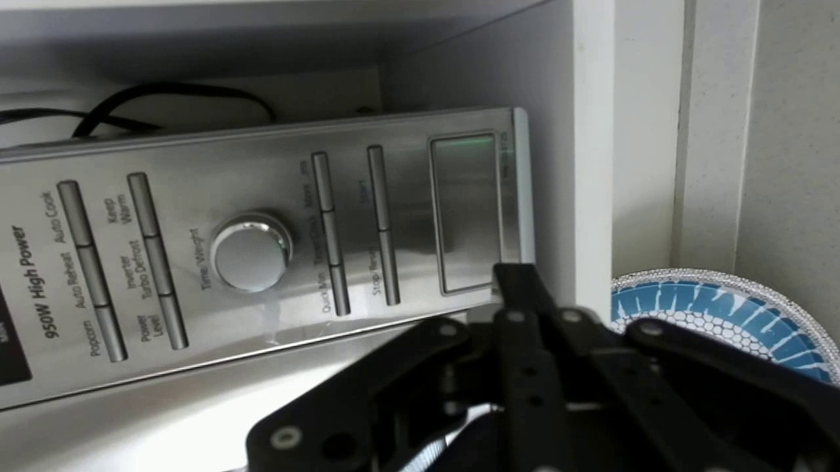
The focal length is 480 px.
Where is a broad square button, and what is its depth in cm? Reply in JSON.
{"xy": [466, 212], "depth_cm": 20.7}
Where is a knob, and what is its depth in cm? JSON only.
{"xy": [251, 255], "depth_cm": 17.0}
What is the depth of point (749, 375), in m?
0.101
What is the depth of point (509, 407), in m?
0.085
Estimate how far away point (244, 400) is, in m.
0.192
